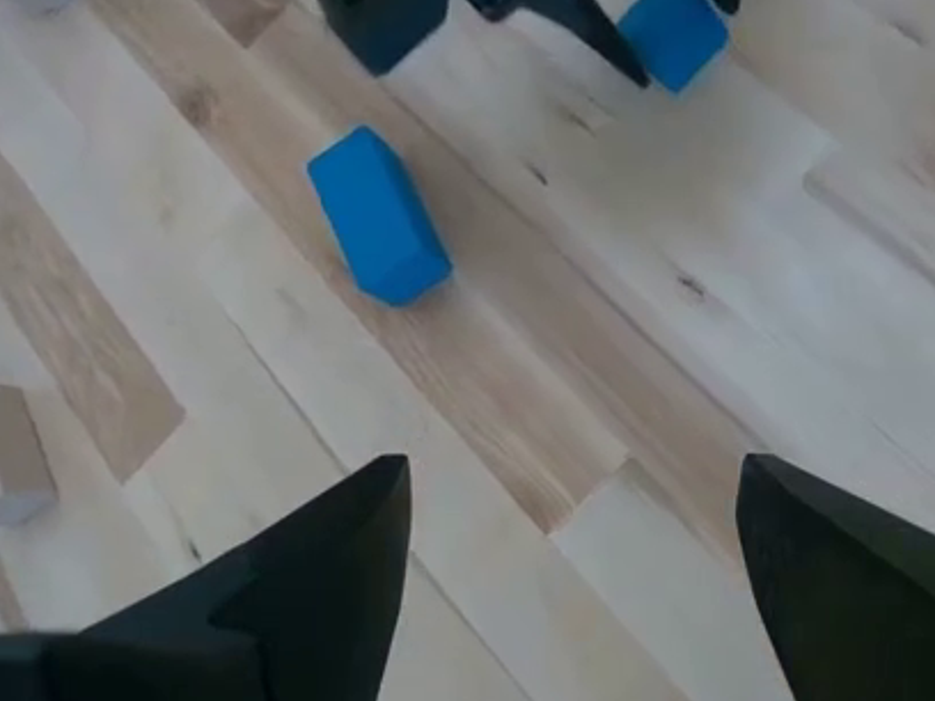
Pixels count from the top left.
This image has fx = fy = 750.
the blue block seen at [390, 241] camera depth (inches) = 11.0
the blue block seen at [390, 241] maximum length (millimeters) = 68
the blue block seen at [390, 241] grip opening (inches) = 1.4
